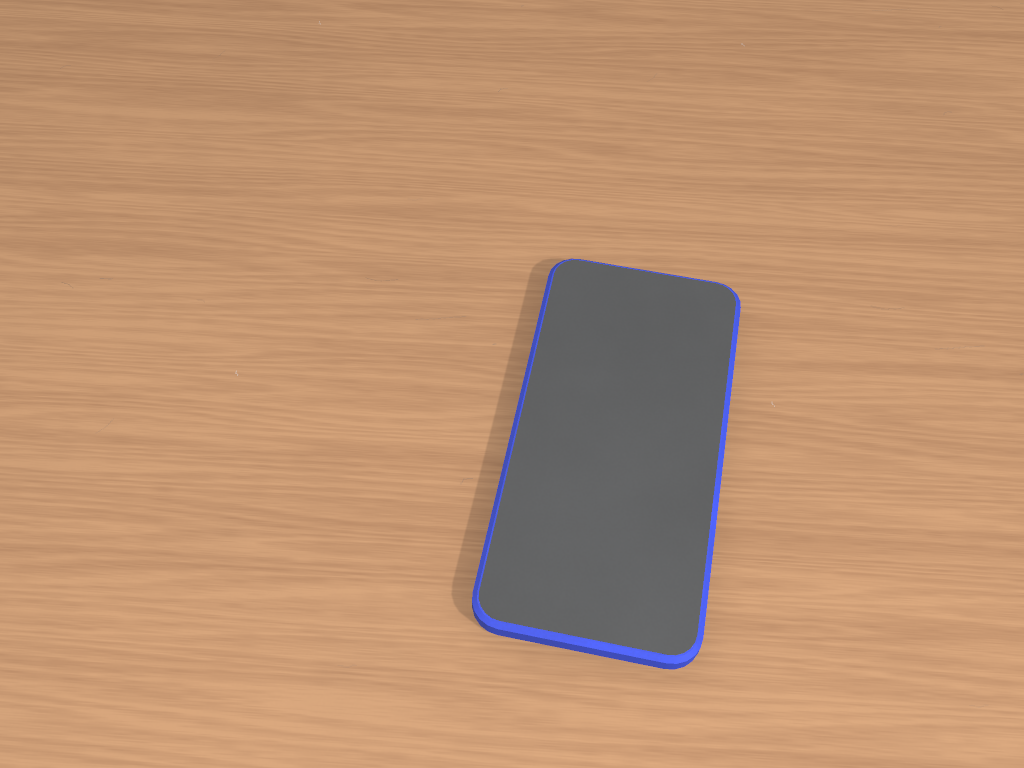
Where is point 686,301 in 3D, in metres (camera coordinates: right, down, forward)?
(0.061, -0.029, 0.384)

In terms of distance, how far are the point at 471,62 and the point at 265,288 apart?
0.465ft

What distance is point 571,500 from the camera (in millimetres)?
340

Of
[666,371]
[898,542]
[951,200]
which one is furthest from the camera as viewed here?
[951,200]

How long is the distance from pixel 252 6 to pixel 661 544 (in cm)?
30.6

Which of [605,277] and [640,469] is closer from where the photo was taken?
[640,469]

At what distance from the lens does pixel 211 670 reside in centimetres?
31.8

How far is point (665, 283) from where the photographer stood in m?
0.388

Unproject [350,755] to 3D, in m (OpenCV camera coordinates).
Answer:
(-0.045, 0.104, 0.305)

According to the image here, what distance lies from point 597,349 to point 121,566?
16.8 cm

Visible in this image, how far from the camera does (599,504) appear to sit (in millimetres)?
340

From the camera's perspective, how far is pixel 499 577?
32.6 cm

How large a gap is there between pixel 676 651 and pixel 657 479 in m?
0.056

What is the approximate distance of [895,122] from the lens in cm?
44.6

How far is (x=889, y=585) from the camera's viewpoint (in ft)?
1.100

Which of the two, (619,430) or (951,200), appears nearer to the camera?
(619,430)

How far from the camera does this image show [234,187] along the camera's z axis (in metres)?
0.421

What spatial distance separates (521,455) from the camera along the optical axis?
1.145 feet

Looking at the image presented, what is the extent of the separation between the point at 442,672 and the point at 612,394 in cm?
10.6

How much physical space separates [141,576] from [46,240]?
146mm

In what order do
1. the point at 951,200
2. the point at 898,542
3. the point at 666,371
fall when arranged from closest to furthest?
the point at 898,542, the point at 666,371, the point at 951,200

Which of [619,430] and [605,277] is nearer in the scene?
[619,430]

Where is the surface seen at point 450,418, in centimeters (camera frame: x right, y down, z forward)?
(-2.1, 1.2, 36.6)
